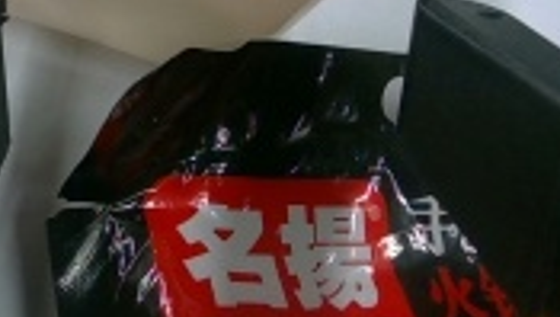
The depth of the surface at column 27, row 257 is 105mm.
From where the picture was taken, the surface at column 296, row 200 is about 111mm away.
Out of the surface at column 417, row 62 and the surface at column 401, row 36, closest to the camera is the surface at column 417, row 62.
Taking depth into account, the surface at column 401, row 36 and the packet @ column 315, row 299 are 66mm apart.
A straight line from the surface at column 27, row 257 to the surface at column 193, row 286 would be 28mm long.
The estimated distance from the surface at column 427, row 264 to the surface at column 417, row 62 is 37mm.
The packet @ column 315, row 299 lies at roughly 107mm from the camera.
